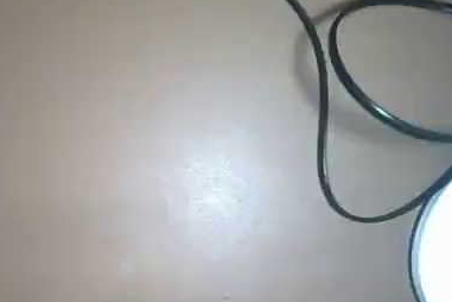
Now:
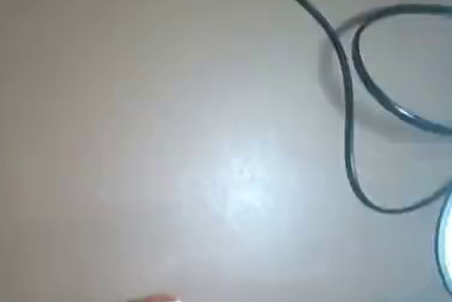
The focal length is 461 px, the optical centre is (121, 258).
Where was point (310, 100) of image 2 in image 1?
[281, 96]
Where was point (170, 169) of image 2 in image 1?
[126, 166]
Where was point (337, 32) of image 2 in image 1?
[314, 23]
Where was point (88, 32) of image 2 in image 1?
[38, 9]
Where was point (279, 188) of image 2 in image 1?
[245, 191]
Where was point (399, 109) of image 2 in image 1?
[377, 109]
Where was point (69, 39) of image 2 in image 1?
[16, 16]
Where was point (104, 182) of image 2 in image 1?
[53, 178]
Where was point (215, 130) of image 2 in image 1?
[177, 125]
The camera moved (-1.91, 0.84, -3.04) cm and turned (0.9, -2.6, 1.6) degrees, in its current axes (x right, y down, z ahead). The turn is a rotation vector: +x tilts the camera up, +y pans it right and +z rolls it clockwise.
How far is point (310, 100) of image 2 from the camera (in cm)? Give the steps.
In image 1: (281, 96)
Lens distortion: small
Corrected for the turn = (281, 96) rotated by (-0.9, 2.6, -1.6) degrees = (299, 97)
Parallax in x = 299 - 310 = -11 px
Pixels from centre = 299 - 121 = 178 px
Depth = (focal length · move right - pixels from centre · move ahead) / parallax = (461 · (-1.91) - 178 · (-3.04)) / (-11) = (-880.51 - (-541.12)) / (-11) = -339.39 / (-11) = 30.9 cm
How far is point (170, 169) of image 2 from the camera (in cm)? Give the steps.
In image 1: (126, 166)
Lens distortion: small
Corrected for the turn = (126, 166) rotated by (-0.9, 2.6, -1.6) degrees = (144, 173)
Parallax in x = 144 - 170 = -26 px
Pixels from centre = 144 - 121 = 23 px
Depth = (focal length · move right - pixels from centre · move ahead) / parallax = (461 · (-1.91) - 23 · (-3.04)) / (-26) = (-880.51 - (-69.92)) / (-26) = -810.59 / (-26) = 31.2 cm
